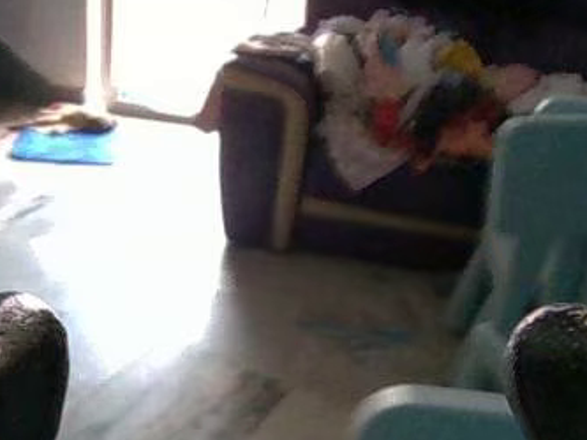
Compare point [520, 161] with point [0, 389]: which one is closer to the camera?
Answer:
Point [0, 389]
distance from camera to point [512, 257]? Answer in cm. No need to be exact. Spell it out.
Answer:
One hundred twenty-one centimetres
Need depth of point [540, 423] from the camera. Answer in cm. No need to be exact. Spell it out.
Answer:
Ten centimetres
Depth difference? point [512, 256] vs. point [362, 437]. Answer in cm. No need to be exact. Spell it out.
Answer:
Seventy-six centimetres
